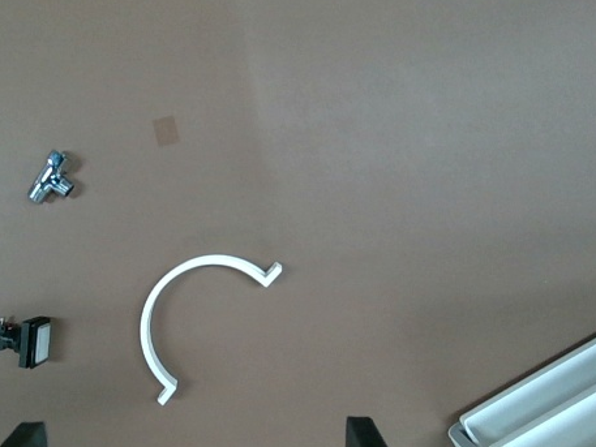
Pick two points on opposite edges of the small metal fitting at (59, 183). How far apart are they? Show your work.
Physical size: about 3.7 cm
Edges: (40, 173), (71, 190)
Size in pixels = sqrt((71 - 40)^2 + (190 - 173)^2) = 35 px
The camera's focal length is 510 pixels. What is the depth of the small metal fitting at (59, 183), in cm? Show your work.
Depth = focal length * physical size / size in pixels = 510 * 3.7 / 35 = 53.9 cm
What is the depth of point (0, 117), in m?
0.54
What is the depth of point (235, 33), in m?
0.54
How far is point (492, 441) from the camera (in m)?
0.54
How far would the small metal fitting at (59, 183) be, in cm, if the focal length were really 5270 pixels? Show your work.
Depth = focal length * physical size / size in pixels = 5270 * 3.7 / 35 = 557.1 cm
